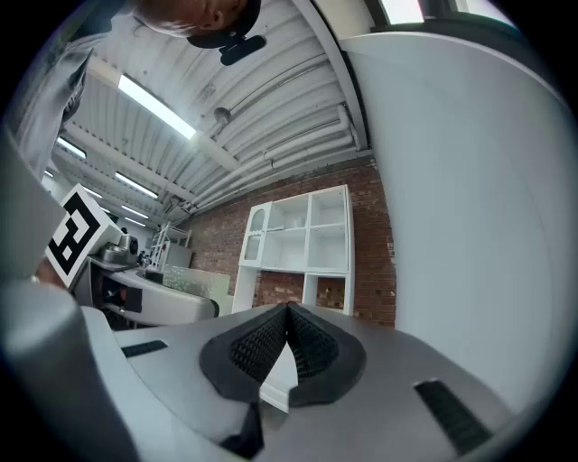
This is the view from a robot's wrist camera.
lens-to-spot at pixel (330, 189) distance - 3.4 feet
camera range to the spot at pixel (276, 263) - 4.2 feet
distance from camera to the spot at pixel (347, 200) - 3.0 feet
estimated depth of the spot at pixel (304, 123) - 4.6 feet
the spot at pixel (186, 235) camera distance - 10.0 feet
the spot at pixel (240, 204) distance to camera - 7.3 feet
